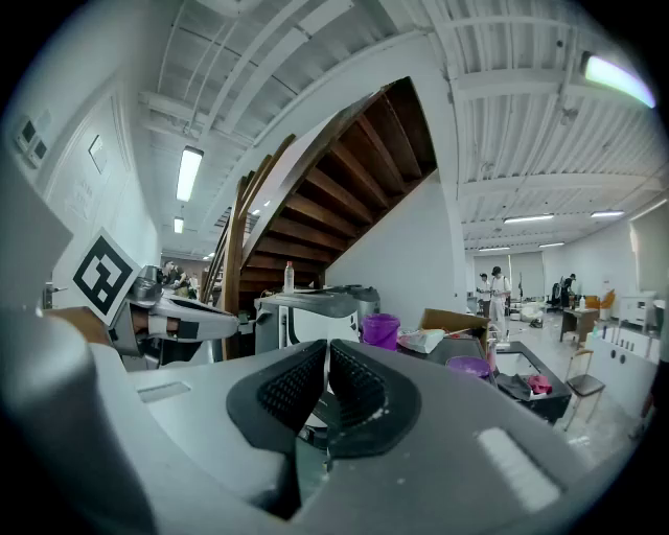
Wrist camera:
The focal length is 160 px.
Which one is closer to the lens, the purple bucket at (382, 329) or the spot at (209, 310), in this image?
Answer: spot at (209, 310)
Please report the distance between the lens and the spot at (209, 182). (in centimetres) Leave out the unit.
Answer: 184.3
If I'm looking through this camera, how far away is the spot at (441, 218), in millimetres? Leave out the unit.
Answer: 1546
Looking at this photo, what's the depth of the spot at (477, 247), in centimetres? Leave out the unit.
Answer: 336.0
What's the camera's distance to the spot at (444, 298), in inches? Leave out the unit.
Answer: 58.3
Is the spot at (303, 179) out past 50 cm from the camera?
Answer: Yes
